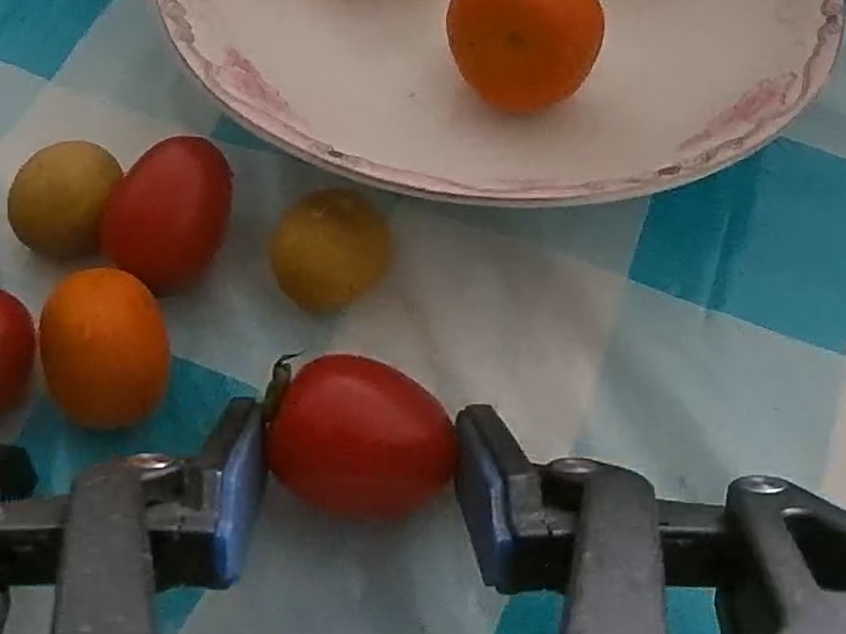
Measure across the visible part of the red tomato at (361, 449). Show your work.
Physical size ≈ 2.7 cm
Endpoints: (361, 356), (361, 518)
Size in the image = 518 - 356 = 162 px
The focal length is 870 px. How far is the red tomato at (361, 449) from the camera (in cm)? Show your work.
Distance = focal length × physical size / size in the image = 870 × 2.7 / 162 = 14.5 cm
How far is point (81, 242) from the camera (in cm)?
19.2
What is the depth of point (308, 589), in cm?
15.7
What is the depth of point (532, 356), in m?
0.180
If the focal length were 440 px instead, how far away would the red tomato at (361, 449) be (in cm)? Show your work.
Distance = focal length × physical size / size in the image = 440 × 2.7 / 162 = 7.3 cm
